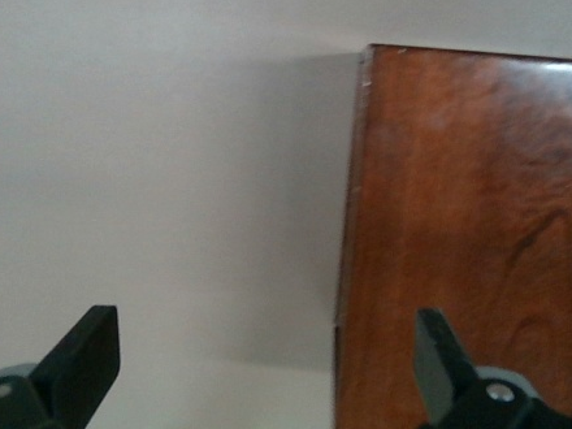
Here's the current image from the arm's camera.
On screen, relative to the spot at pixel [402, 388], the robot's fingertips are higher.
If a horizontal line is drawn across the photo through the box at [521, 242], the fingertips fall below it.
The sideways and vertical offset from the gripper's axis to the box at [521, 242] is 185 millimeters to the right and 35 millimeters down.
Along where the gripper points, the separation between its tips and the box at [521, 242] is 225 millimeters.
